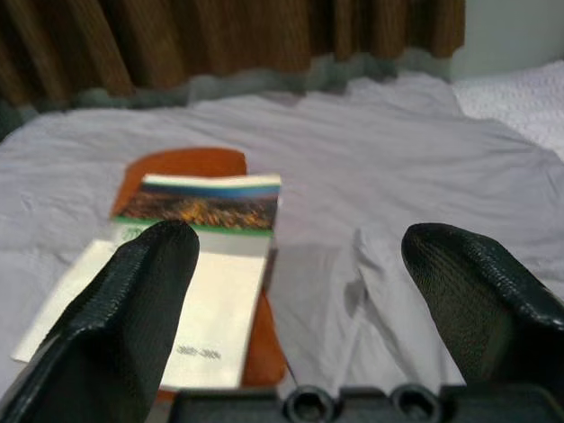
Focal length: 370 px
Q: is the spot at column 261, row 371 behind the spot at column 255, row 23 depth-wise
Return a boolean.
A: False
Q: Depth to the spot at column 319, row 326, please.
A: 42.6 centimetres
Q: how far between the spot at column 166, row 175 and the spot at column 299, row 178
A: 24.7 centimetres
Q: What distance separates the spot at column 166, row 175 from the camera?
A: 60.0 centimetres
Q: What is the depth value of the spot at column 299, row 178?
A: 70.2 centimetres
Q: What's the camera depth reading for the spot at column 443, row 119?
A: 79.4 centimetres
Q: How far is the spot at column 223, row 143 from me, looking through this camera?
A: 85.6 centimetres
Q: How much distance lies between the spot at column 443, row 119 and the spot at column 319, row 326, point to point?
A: 58.5 centimetres
